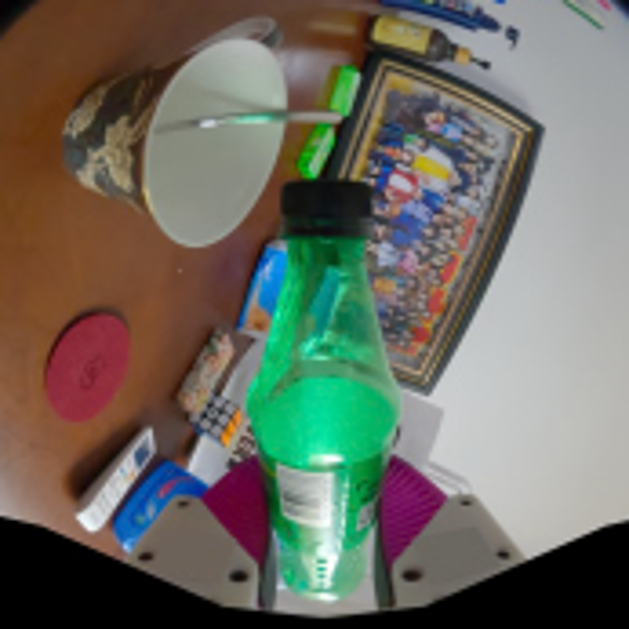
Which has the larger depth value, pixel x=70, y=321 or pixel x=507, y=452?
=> pixel x=507, y=452
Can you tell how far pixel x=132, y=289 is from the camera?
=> 21.8 cm
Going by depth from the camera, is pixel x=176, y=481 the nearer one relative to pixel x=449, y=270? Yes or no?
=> yes
